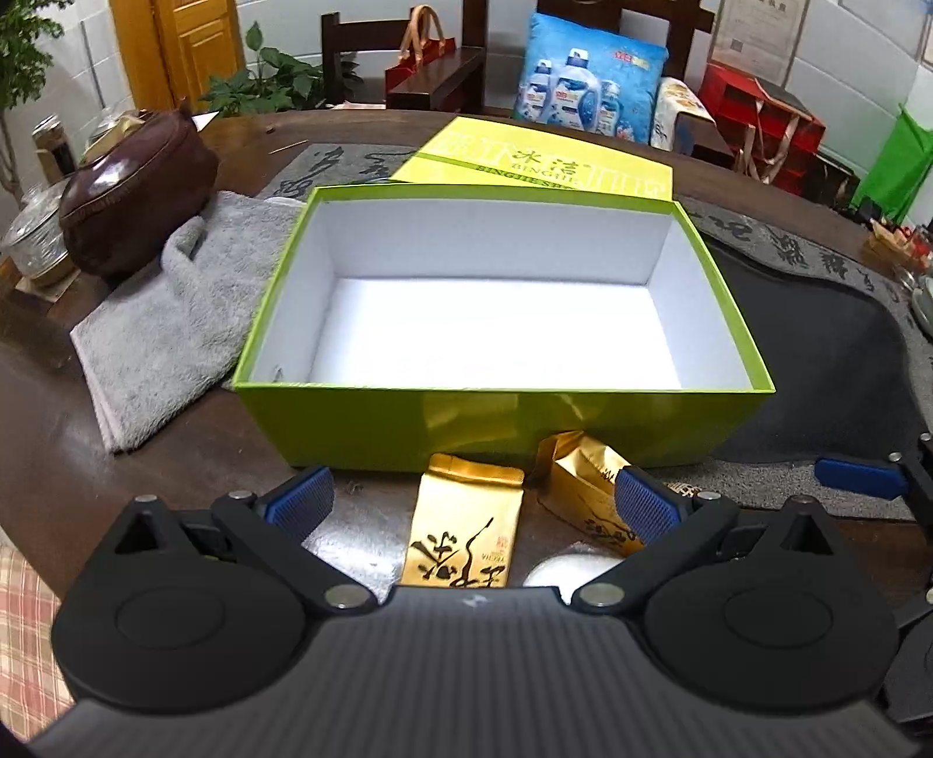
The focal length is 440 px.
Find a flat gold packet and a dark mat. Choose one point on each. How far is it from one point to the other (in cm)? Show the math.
Flat gold packet: pixel (464, 525), depth ≈ 22.1 cm
Dark mat: pixel (816, 362), depth ≈ 33.6 cm
Gap in the image plane ≈ 35.8 cm
Depth gap = 33.6 - 22.1 = 11.5 cm
Distance = √(gap in the image plane² + depth gap²) = √(35.8² + 11.5²) = 37.6 cm
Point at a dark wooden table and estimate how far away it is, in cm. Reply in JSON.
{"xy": [193, 444], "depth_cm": 26.6}
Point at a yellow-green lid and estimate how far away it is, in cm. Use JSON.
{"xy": [542, 161], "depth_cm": 45.0}
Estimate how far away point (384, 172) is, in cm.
48.2
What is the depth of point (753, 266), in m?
0.420
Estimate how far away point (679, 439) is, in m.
0.237
